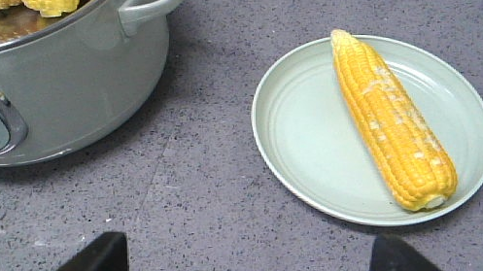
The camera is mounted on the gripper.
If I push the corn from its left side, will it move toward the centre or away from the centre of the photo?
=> away from the centre
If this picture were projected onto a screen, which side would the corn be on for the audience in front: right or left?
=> right
